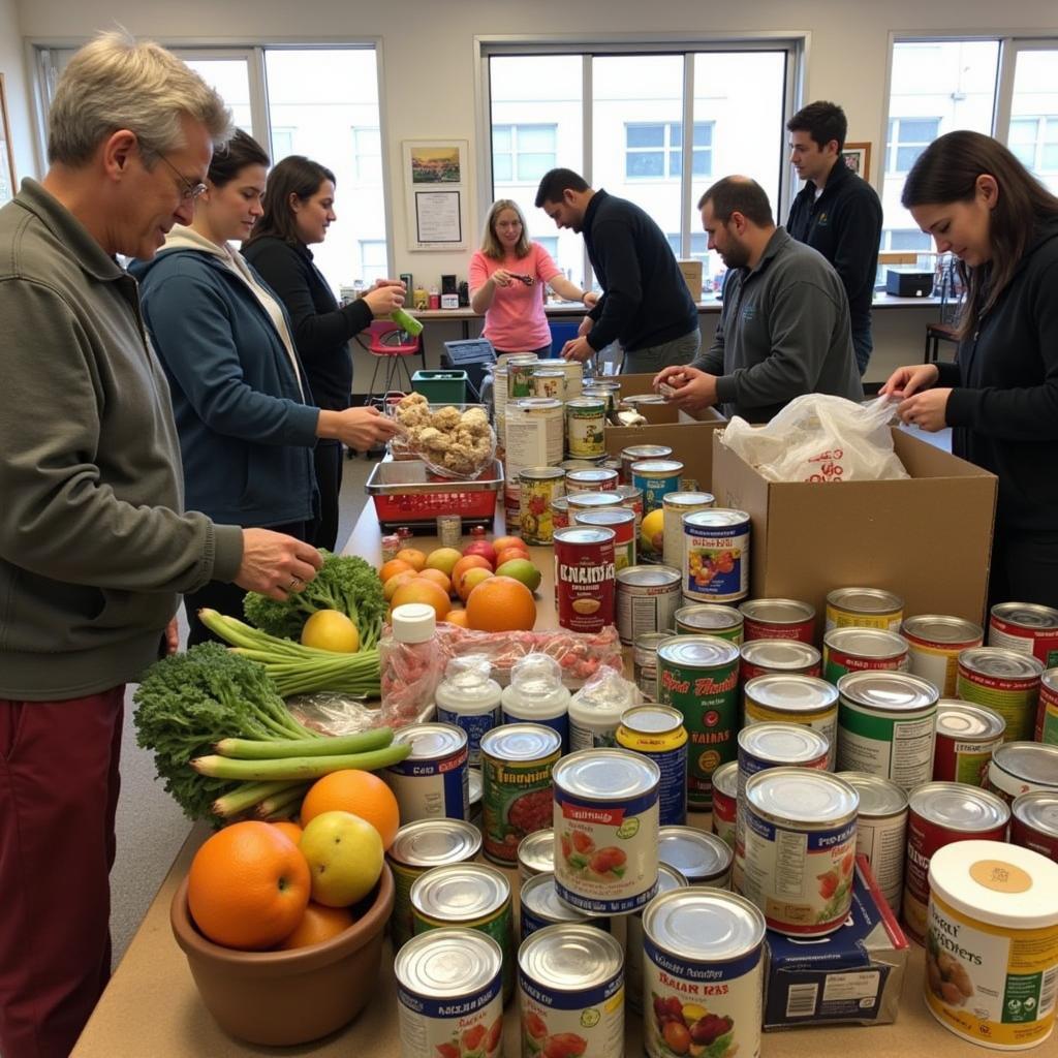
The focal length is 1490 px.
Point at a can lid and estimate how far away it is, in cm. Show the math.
Location: (704, 924)
Edges: (644, 918), (764, 930)
Apparent size = √((764 - 644)² + (930 - 918)²) = 121 px
Physical size ≈ 8.9 cm
Depth = focal length · physical size / apparent size = 1490 · 8.9 / 121 = 109.6 cm
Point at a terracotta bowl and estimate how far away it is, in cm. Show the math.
Location: (288, 976)
Edges: (196, 987), (379, 964)
Apparent size = √((379 - 196)² + (987 - 964)²) = 184 px
Physical size ≈ 14.2 cm
Depth = focal length · physical size / apparent size = 1490 · 14.2 / 184 = 115.0 cm
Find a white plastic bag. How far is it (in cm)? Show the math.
Location: (821, 442)
Edges: (723, 442), (891, 442)
Apparent size = 891 - 723 = 168 px
Physical size ≈ 20.3 cm
Depth = focal length · physical size / apparent size = 1490 · 20.3 / 168 = 180.0 cm
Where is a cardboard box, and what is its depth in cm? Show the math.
Location: (869, 530)
Edges: (716, 502), (989, 540)
Apparent size = √((989 - 716)² + (540 - 502)²) = 276 px
Physical size ≈ 29.7 cm
Depth = focal length · physical size / apparent size = 1490 · 29.7 / 276 = 160.3 cm
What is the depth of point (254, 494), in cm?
231.5
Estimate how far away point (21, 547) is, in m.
1.43
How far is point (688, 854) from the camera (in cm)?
123.0
